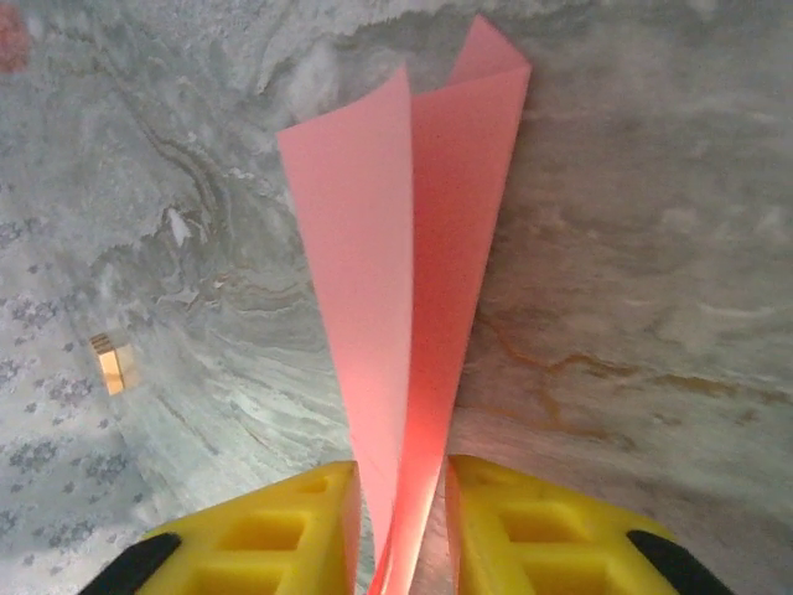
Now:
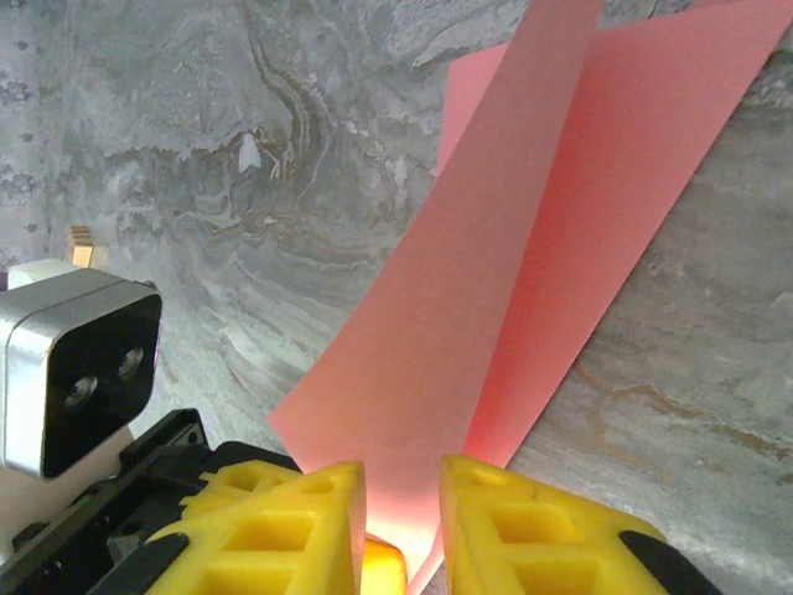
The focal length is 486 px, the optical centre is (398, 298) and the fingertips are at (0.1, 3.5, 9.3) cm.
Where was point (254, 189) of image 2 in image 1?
[196, 258]
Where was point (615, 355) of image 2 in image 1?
[536, 328]
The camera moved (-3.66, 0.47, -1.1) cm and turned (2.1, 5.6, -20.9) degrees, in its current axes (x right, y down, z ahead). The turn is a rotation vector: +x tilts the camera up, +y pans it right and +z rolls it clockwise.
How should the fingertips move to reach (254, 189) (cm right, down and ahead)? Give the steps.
In image 1: (196, 258)
Lens distortion: small
Without the rotation = (196, 258) rotated by (-2.1, -5.6, 20.9) degrees = (166, 193)
Parallax in x = 166 - 254 = -88 px
Pixels from centre = 166 - 398 = -232 px
Depth = (focal length · move right - pixels from centre · move ahead) / parallax = (486 · (-3.66) - (-232) · (-1.1)) / (-88) = (-1778.76 - 255.2) / (-88) = -2033.96 / (-88) = 23.1 cm
Right of the camera = (x - centre x) · depth / focal length = (254 - 398) · 23.1 / 486 = -6.8 cm
Down from the camera = (y - centre y) · depth / focal length = (189 - 298) · 23.1 / 486 = -5.2 cm
Offset = (right, down, depth) - fingertips = (-6.8, -5.2, 23.1) - (0.1, 3.5, 9.3) = (-6.9, -8.7, 13.8) cm
Between the fingers? no
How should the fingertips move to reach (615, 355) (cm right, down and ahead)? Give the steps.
In image 1: (536, 328)
Lens distortion: small
Without the rotation = (536, 328) rotated by (-2.1, -5.6, 20.9) degrees = (465, 383)
Parallax in x = 465 - 615 = -150 px
Pixels from centre = 465 - 398 = 67 px
Depth = (focal length · move right - pixels from centre · move ahead) / parallax = (486 · (-3.66) - 67 · (-1.1)) / (-150) = (-1778.76 - (-73.7)) / (-150) = -1705.06 / (-150) = 11.4 cm
Right of the camera = (x - centre x) · depth / focal length = (615 - 398) · 11.4 / 486 = 5.1 cm
Down from the camera = (y - centre y) · depth / focal length = (355 - 298) · 11.4 / 486 = 1.3 cm
Offset = (right, down, depth) - fingertips = (5.1, 1.3, 11.4) - (0.1, 3.5, 9.3) = (5.0, -2.2, 2.1) cm
Between the fingers? no
